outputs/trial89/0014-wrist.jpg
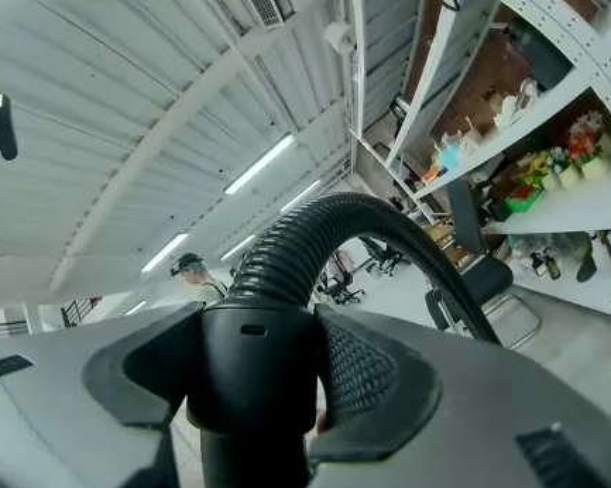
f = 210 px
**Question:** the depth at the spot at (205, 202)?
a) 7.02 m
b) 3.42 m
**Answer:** b) 3.42 m

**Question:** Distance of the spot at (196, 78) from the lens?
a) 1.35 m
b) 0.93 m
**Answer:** a) 1.35 m

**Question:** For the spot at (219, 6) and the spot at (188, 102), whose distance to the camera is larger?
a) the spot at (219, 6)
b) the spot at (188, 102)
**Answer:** b) the spot at (188, 102)

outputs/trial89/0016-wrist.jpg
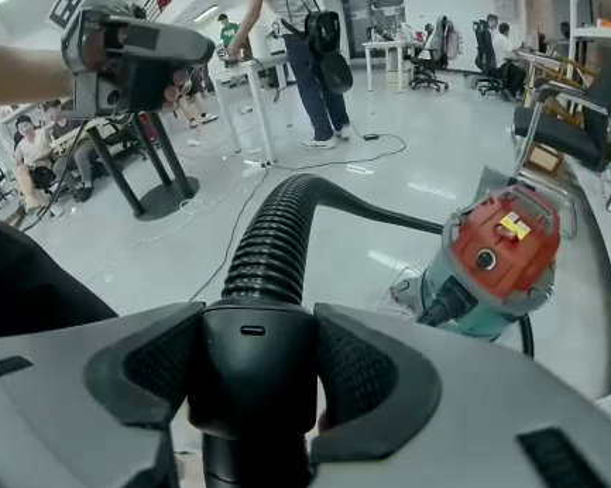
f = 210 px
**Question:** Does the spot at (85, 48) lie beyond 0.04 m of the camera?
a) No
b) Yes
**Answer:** b) Yes

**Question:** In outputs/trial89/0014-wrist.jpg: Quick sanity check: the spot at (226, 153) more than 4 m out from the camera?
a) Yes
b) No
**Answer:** b) No

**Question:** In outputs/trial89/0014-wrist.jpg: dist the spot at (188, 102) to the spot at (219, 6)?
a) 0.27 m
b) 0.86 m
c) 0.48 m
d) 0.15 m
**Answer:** b) 0.86 m

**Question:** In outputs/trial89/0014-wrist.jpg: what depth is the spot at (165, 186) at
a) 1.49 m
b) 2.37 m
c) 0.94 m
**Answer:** b) 2.37 m

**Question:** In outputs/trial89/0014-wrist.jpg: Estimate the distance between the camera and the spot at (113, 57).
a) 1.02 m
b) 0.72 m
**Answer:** b) 0.72 m

